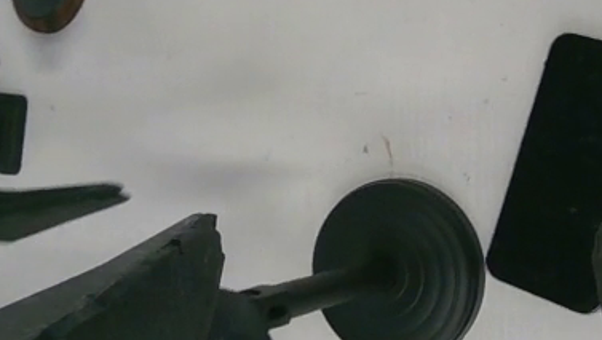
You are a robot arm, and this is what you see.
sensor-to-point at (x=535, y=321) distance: 0.37 m
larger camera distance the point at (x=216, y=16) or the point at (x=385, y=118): The point at (x=216, y=16)
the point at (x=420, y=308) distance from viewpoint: 0.40 m
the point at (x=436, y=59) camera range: 0.41 m
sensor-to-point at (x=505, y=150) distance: 0.39 m
